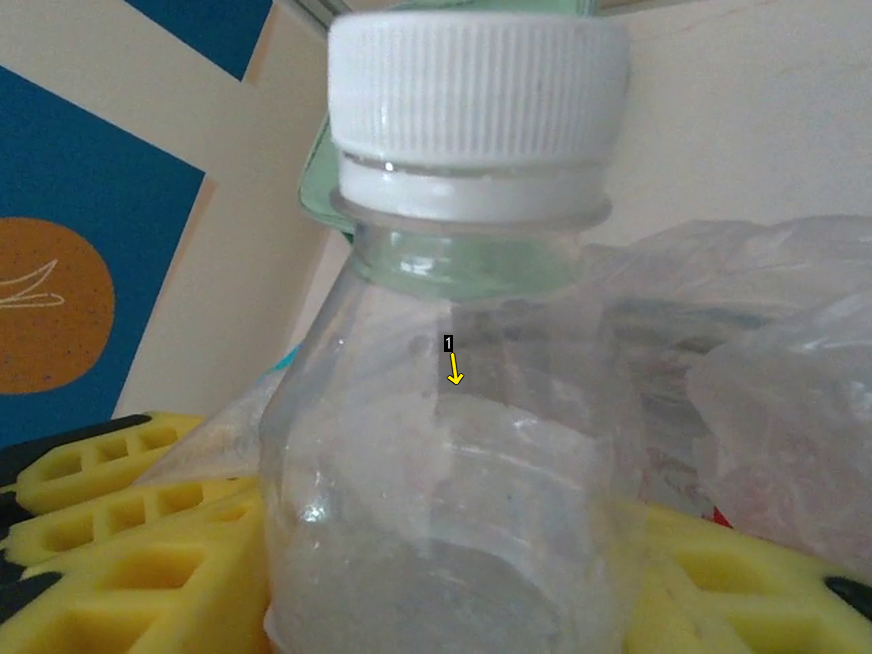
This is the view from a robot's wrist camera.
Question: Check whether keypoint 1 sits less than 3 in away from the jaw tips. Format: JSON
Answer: {"result": true}

